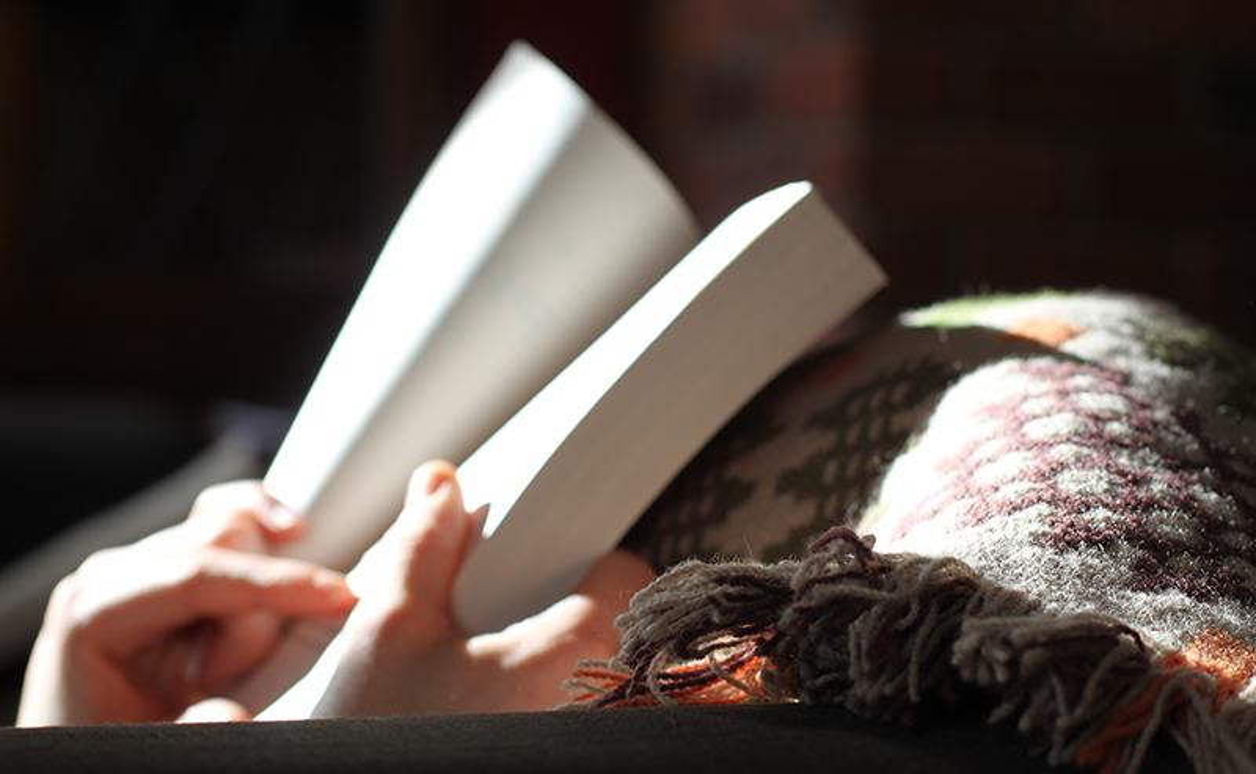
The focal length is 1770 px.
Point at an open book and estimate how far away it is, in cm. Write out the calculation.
Pixel: (548, 350)
Endpoints: (237, 694), (807, 186)
Apparent size = √((807 − 237)² + (694 − 186)²) = 764 px
Actual size ≈ 18.5 cm
Depth = focal length × actual size / apparent size = 1770 × 18.5 / 764 = 42.9 cm
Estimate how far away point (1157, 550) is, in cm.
34.0
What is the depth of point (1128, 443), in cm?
36.5
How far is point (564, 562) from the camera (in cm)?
40.0
